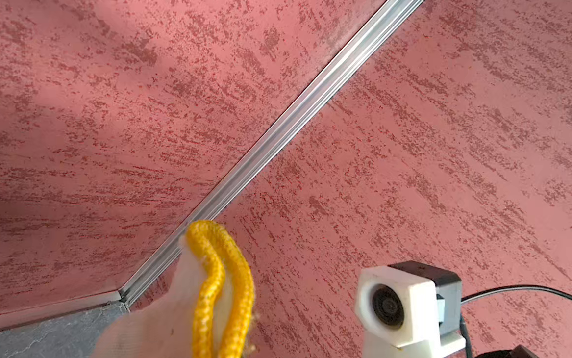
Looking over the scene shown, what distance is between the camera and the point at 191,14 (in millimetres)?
317

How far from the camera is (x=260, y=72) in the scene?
18.85 inches

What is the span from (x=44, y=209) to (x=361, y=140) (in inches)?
19.83

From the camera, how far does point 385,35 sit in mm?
618

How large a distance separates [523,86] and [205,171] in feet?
1.613

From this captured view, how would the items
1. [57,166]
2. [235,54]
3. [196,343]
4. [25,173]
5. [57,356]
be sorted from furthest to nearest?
[57,356] > [235,54] > [57,166] > [25,173] > [196,343]

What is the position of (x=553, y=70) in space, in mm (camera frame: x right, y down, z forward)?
(360, -142, 549)

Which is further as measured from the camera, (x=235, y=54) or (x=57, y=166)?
(x=235, y=54)

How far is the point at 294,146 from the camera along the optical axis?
65.0 centimetres

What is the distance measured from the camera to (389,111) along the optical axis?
0.607 meters

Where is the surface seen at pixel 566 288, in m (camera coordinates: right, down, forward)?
(0.352, 0.133, 0.515)

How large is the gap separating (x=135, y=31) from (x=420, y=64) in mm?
477

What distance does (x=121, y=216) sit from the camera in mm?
488

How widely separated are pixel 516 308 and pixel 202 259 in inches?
21.81

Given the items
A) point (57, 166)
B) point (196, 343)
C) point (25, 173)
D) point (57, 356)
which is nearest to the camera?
point (196, 343)

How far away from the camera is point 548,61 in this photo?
552 mm

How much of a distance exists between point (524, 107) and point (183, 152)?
49.6 centimetres

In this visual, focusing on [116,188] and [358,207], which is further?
[358,207]

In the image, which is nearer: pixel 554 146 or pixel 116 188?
pixel 116 188

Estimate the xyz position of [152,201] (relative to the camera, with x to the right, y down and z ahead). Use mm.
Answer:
(-226, 35, 523)

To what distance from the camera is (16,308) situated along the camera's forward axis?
0.464 meters

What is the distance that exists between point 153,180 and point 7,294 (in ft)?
0.893

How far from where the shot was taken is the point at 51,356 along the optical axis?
471mm
